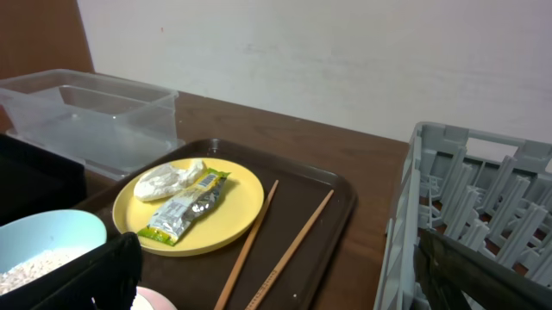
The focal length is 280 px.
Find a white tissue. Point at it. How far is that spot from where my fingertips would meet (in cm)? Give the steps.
Where the fingertips would meet: pixel (272, 256), depth: about 9.5 cm
White tissue: pixel (167, 179), depth: about 37.8 cm
Forward = object depth - fingertip depth = 37.8 - 9.5 = 28.3 cm
Right of the fingertips: about -14.3 cm
Down from the fingertips: about 0.0 cm
Straight-line distance = sqrt(forward^2 + right^2 + down^2) = sqrt(28.3^2 + (-14.3)^2 + 0.0^2) = 31.7 cm
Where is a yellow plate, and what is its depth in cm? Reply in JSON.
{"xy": [216, 231], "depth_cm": 32.7}
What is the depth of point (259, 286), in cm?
27.0
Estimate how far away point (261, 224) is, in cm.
34.5
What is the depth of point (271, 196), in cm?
38.8
